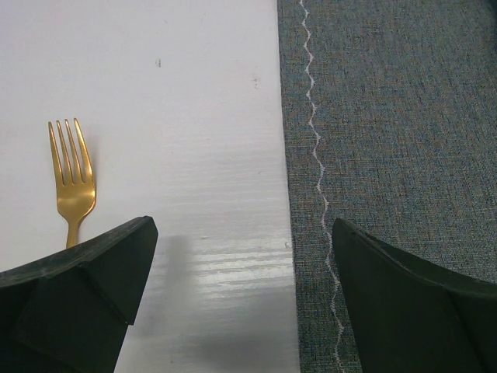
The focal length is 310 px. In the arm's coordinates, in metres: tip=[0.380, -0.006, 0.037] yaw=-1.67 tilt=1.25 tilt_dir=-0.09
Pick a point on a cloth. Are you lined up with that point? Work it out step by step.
Cloth: at (389, 81)
Where the gripper would land if lowered straight down: (246, 238)
Gap right in the picture ≈ 0.101 m
Gap up in the picture ≈ 0.114 m
Picture right, in the arm's axes = (cos(yaw), sin(yaw)) = (cos(-1.67), sin(-1.67)) = (-0.099, -0.995)
Picture up, in the arm's axes = (-sin(yaw), cos(yaw)) = (0.995, -0.099)
Move = gap right × picture right + gap up × picture up = 0.101 × (-0.099, -0.995) + 0.114 × (0.995, -0.099) = (0.103, -0.112) m
Goal = tip + move = (0.380, -0.006) + (0.103, -0.112) = (0.483, -0.118) m
Length of the move = √(0.103² + (-0.112)²) = 0.152 m
Lined up (within 0.02 m)? 0.152 ≥ 0.02, so no
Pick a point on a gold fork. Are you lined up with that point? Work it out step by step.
Gold fork: at (74, 186)
Where the gripper would land if lowered straight down: (246, 238)
Gap right in the picture ≈ -0.113 m
Gap up in the picture ≈ 0.032 m
Picture right, in the arm's axes = (cos(yaw), sin(yaw)) = (cos(-1.67), sin(-1.67)) = (-0.099, -0.995)
Picture up, in the arm's axes = (-sin(yaw), cos(yaw)) = (0.995, -0.099)
Move = gap right × picture right + gap up × picture up = -0.113 × (-0.099, -0.995) + 0.032 × (0.995, -0.099) = (0.043, 0.109) m
Goal = tip + move = (0.380, -0.006) + (0.043, 0.109) = (0.423, 0.103) m
Length of the move = √(0.043² + 0.109²) = 0.117 m
Lined up (within 0.02 m)? 0.117 ≥ 0.02, so no
